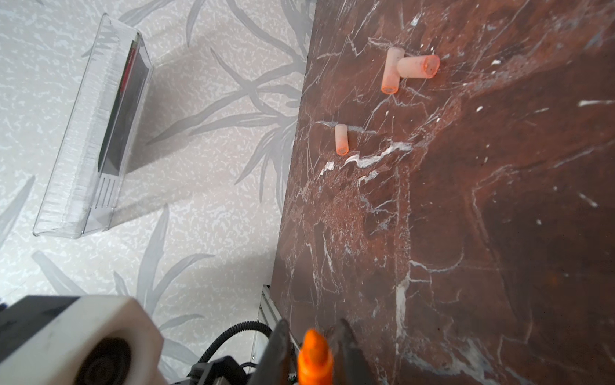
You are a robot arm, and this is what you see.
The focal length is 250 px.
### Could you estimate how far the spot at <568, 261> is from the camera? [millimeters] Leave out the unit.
102

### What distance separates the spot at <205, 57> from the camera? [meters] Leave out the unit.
0.576

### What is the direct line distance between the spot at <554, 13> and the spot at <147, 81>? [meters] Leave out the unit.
0.626

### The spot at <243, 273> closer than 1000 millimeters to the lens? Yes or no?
Yes

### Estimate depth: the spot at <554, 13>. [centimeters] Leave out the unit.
12.2

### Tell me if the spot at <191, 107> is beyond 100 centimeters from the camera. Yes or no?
No

